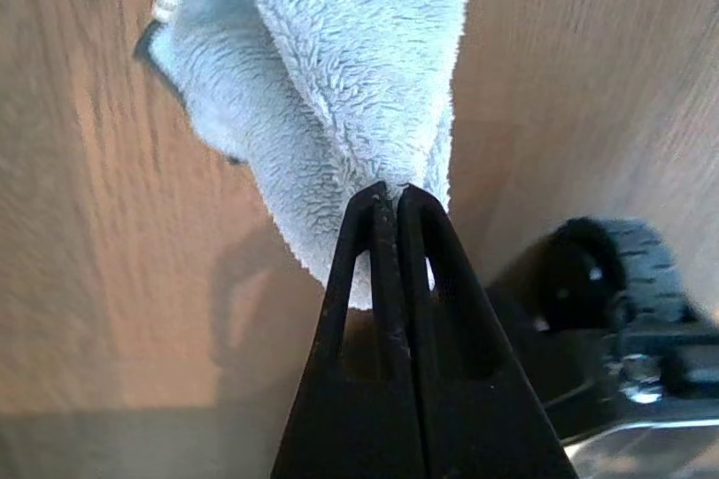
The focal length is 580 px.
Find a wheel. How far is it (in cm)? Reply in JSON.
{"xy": [608, 257], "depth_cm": 50.3}
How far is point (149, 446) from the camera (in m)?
0.696
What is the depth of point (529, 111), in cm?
47.6
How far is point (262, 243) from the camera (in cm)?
52.6
